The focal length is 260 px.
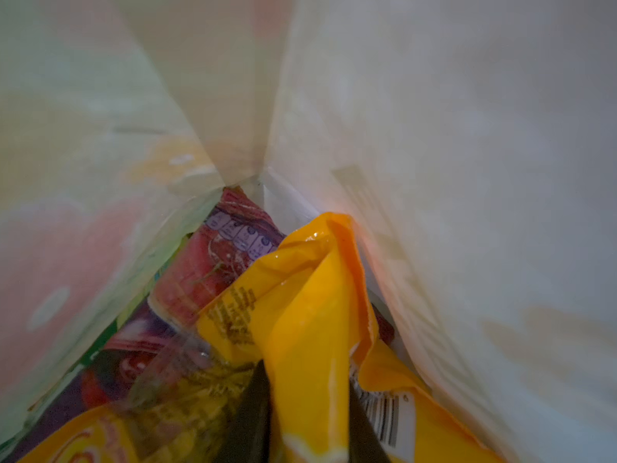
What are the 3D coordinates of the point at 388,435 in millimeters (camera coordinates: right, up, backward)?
(19, -46, -61)

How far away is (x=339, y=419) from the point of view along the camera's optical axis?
0.217ft

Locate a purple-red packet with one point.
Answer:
(215,264)

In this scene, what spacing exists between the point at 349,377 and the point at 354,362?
1.2cm

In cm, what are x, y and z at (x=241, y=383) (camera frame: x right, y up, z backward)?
(-2.4, -5.2, -9.5)

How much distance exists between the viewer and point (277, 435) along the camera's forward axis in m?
0.071

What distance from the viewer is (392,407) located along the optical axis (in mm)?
89

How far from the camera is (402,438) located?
8.4 centimetres

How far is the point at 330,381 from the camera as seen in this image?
7.0 cm

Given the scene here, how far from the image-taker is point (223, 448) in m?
0.060

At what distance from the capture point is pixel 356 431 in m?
0.063

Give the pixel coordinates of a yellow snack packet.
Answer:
[311, 313]

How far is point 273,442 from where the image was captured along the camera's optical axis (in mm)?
70
